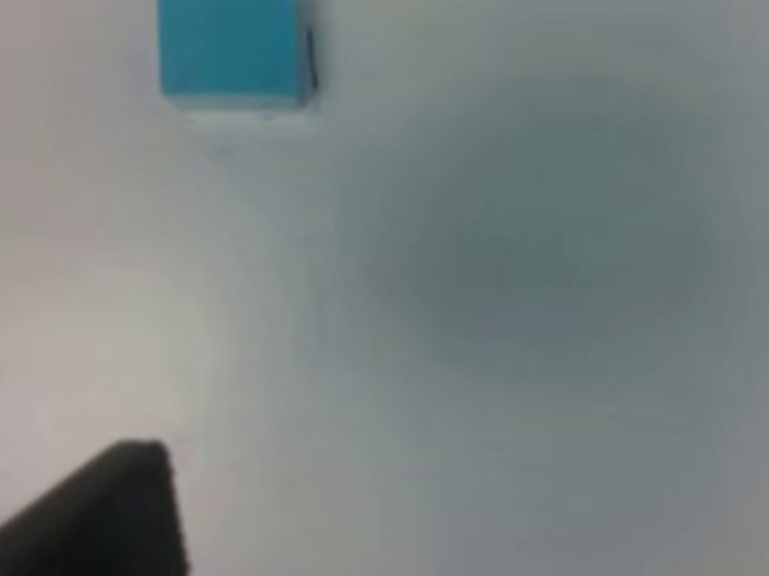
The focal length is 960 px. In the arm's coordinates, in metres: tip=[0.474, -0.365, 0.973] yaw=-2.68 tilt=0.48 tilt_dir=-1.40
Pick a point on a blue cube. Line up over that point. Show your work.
Blue cube: at (228, 31)
Going straight down, the gripper lands at: (417, 367)
Offset right in the image ≈ -0.060 m
Offset up in the image ≈ 0.107 m
Image right, in the arm's axes = (cos(yaw), sin(yaw)) = (cos(-2.68), sin(-2.68)) = (-0.895, -0.445)
Image up, in the arm's axes = (-sin(yaw), cos(yaw)) = (0.445, -0.895)
Move = offset right × image right + offset up × image up = -0.060 × (-0.895, -0.445) + 0.107 × (0.445, -0.895) = (0.101, -0.069) m
New position = tip + move = (0.474, -0.365) + (0.101, -0.069) = (0.575, -0.434) m
Distance to move = √(0.101² + (-0.069)²) = 0.122 m
Lined up already (within 0.02 m)? 0.122 ≥ 0.02, so no
